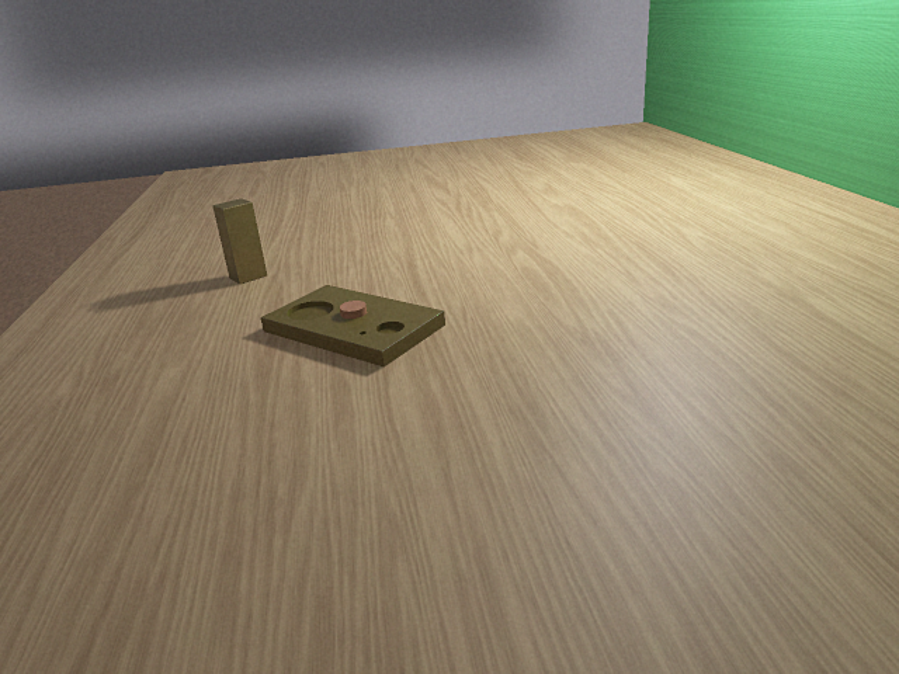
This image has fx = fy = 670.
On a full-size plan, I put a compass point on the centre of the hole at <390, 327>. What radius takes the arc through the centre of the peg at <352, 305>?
Approximately 5 centimetres.
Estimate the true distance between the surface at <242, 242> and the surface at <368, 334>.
Approximately 24 centimetres.
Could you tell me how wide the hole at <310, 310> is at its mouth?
Approximately 4 centimetres.
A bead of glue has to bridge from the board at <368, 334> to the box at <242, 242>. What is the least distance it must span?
Approximately 11 centimetres.
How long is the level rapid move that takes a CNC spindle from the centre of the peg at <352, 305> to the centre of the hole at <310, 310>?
Approximately 4 centimetres.
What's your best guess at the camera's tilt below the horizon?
Approximately 27°.
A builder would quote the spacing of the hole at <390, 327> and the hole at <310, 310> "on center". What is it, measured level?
Approximately 9 centimetres.
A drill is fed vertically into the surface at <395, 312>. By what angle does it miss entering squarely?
Approximately 0°.
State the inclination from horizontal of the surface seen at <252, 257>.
Approximately 90°.
